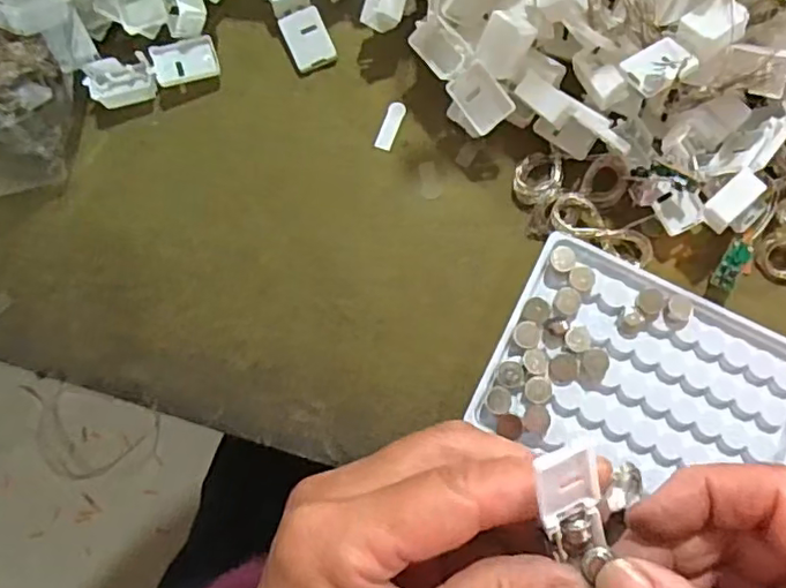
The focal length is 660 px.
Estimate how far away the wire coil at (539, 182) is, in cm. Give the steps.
Edge pixels: (537, 152), (537, 205)
Physical size ≈ 2.4 cm
Size in the image = 205 − 152 = 53 px
Depth = focal length × physical size / size in the image = 660 × 2.4 / 53 = 29.9 cm
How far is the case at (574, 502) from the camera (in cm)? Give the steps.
Edge pixels: (562, 447), (578, 561)
Physical size ≈ 3.5 cm
Size in the image = √((578 − 562)² + (561 − 447)²) = 115 px
Depth = focal length × physical size / size in the image = 660 × 3.5 / 115 = 20.1 cm
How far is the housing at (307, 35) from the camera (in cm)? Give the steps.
Edge pixels: (295, 11), (320, 67)
Physical size ≈ 2.9 cm
Size in the image = √((320 − 295)² + (67 − 11)²) = 61 px
Depth = focal length × physical size / size in the image = 660 × 2.9 / 61 = 31.4 cm
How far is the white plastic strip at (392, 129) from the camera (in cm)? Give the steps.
Edge pixels: (400, 101), (380, 150)
Physical size ≈ 2.4 cm
Size in the image = √((400 − 380)² + (150 − 101)²) = 53 px
Depth = focal length × physical size / size in the image = 660 × 2.4 / 53 = 29.9 cm
